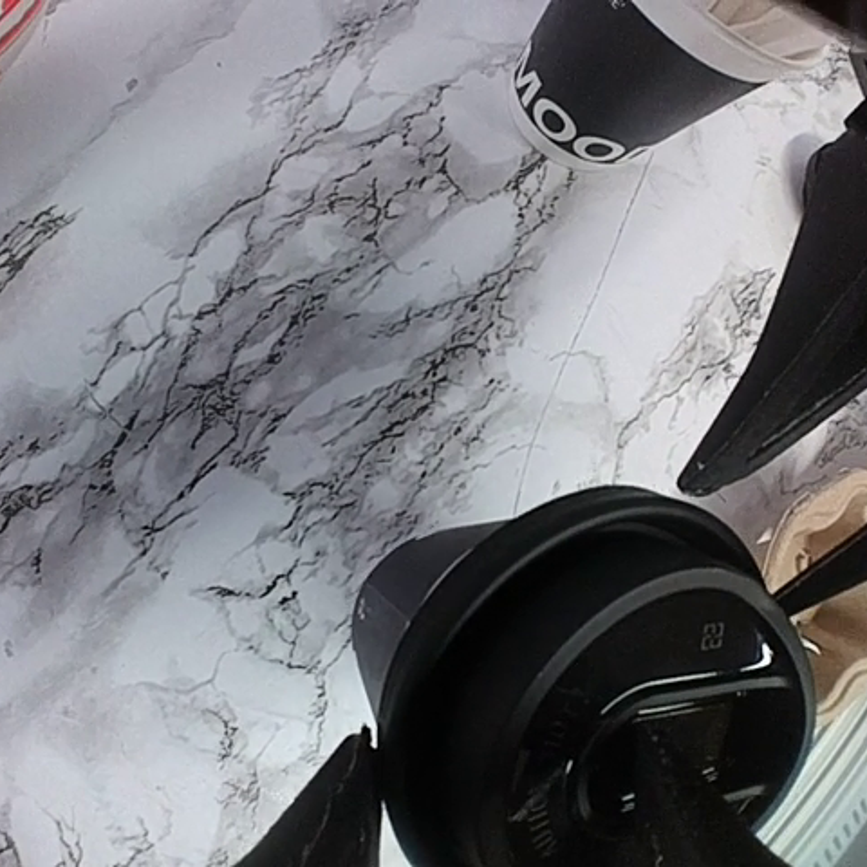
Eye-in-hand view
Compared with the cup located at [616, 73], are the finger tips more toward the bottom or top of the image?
bottom

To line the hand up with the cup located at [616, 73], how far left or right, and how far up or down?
right: 3.6 cm, then up: 12.6 cm

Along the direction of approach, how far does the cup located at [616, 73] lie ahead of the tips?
14.2 cm

